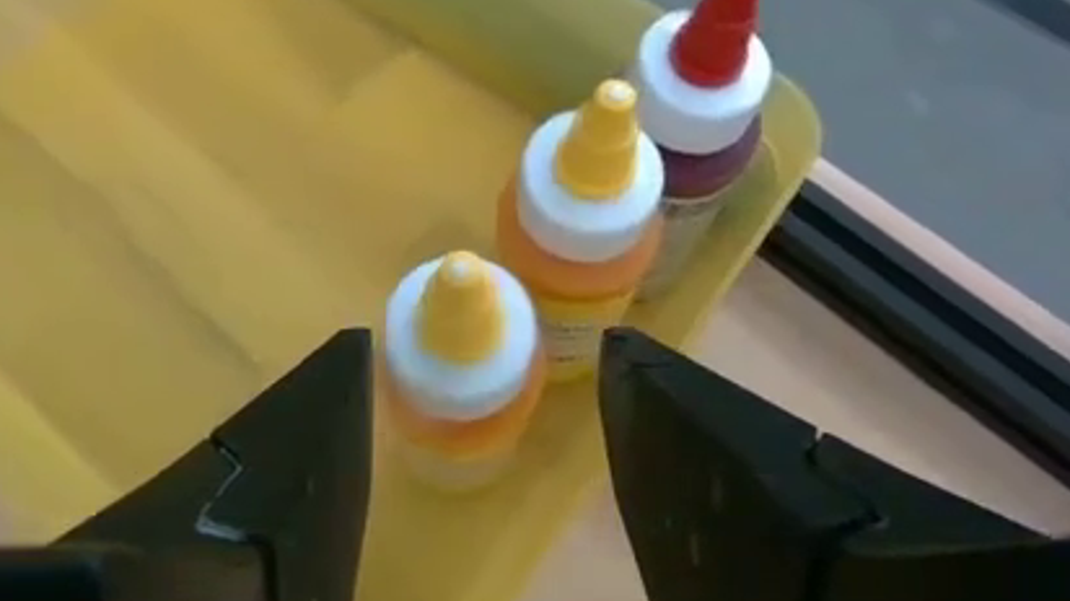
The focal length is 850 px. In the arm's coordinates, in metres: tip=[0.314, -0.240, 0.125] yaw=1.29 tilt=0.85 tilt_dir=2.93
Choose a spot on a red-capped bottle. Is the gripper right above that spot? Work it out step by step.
Red-capped bottle: pixel (713, 94)
Going straight down, the gripper lands at: (502, 531)
Error right in the picture: about 0.046 m
Error up in the picture: about 0.069 m
Picture right, in the arm's axes = (cos(yaw), sin(yaw)) = (cos(1.29), sin(1.29)) = (0.277, 0.961)
Picture up, in the arm's axes = (-sin(yaw), cos(yaw)) = (-0.961, 0.277)
Move = error right * picture right + error up * picture up = 0.046 * (0.277, 0.961) + 0.069 * (-0.961, 0.277) = (-0.054, 0.063) m
Goal = tip + move = (0.314, -0.240) + (-0.054, 0.063) = (0.260, -0.177) m
Length of the move = sqrt((-0.054)^2 + 0.063^2) = 0.083 m
Lined up (within 0.02 m)? 0.083 >= 0.02, so no
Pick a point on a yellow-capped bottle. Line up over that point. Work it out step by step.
Yellow-capped bottle: pixel (462, 363)
Going straight down, the gripper lands at: (502, 531)
Error right in the picture: about -0.006 m
Error up in the picture: about 0.014 m
Picture right, in the arm's axes = (cos(yaw), sin(yaw)) = (cos(1.29), sin(1.29)) = (0.277, 0.961)
Picture up, in the arm's axes = (-sin(yaw), cos(yaw)) = (-0.961, 0.277)
Move = error right * picture right + error up * picture up = -0.006 * (0.277, 0.961) + 0.014 * (-0.961, 0.277) = (-0.015, -0.002) m
Goal = tip + move = (0.314, -0.240) + (-0.015, -0.002) = (0.299, -0.242) m
Length of the move = sqrt((-0.015)^2 + (-0.002)^2) = 0.015 m
Lined up before moving (within 0.02 m)? 0.015 < 0.02, so yes
